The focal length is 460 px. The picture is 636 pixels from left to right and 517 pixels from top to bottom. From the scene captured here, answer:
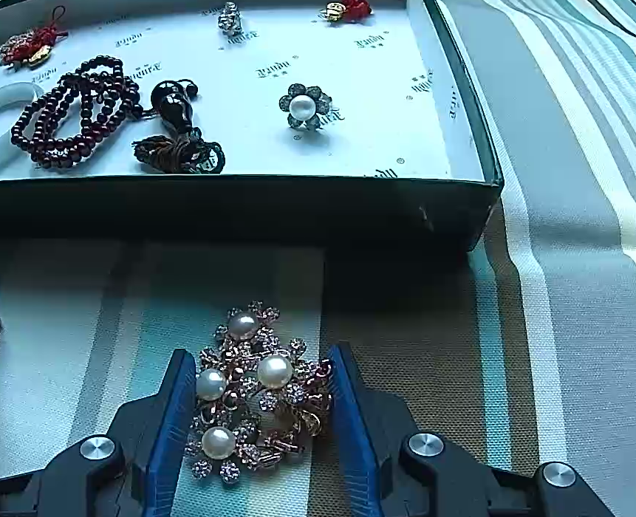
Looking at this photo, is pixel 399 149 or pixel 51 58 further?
pixel 51 58

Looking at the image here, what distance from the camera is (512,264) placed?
0.15 metres

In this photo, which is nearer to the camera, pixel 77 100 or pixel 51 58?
pixel 77 100

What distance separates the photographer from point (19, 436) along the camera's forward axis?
0.12 metres

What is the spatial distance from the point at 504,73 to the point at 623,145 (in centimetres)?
7.7

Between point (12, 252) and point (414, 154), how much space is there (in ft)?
0.56

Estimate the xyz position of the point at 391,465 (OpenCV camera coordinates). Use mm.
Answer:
(14, 38, 76)

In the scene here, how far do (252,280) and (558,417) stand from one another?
0.11 meters

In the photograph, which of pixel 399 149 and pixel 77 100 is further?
pixel 77 100

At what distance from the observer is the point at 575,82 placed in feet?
0.72

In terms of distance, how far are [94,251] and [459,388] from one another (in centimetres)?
13.6

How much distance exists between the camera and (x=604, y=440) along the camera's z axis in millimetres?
115

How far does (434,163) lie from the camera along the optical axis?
0.18 m

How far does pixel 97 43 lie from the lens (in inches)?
9.73

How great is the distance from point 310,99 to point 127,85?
94 mm

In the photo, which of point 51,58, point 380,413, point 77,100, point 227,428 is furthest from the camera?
point 51,58

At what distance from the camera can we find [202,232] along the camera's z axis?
151 millimetres

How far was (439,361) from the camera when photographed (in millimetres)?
133

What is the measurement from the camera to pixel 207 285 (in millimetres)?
148

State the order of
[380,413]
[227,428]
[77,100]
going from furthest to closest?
1. [77,100]
2. [227,428]
3. [380,413]

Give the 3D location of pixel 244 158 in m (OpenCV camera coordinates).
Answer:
(-0.029, -0.041, 0.180)

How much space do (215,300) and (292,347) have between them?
35 mm

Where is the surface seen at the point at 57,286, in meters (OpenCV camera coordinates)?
(-0.096, 0.011, 0.147)
